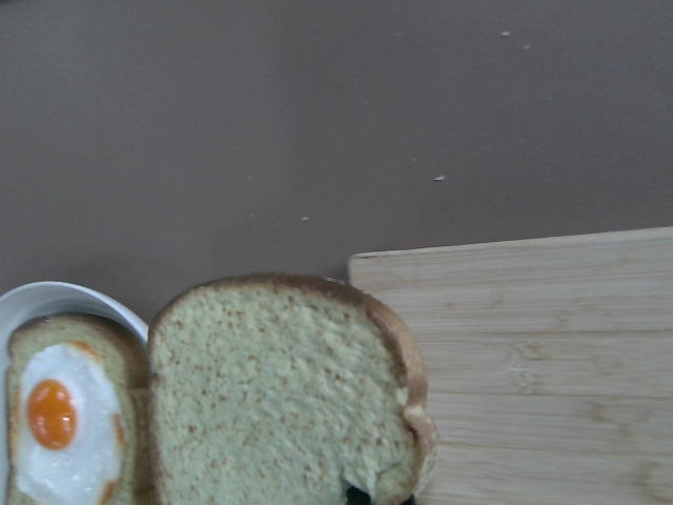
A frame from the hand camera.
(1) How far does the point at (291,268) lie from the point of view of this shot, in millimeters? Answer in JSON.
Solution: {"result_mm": 263}
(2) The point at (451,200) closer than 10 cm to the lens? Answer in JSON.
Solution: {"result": false}
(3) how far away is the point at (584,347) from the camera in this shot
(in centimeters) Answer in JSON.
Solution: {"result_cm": 19.4}
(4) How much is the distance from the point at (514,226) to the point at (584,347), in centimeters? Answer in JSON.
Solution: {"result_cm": 6.0}
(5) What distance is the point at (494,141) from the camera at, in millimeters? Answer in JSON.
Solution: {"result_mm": 225}
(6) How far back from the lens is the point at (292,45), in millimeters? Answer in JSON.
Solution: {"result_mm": 260}
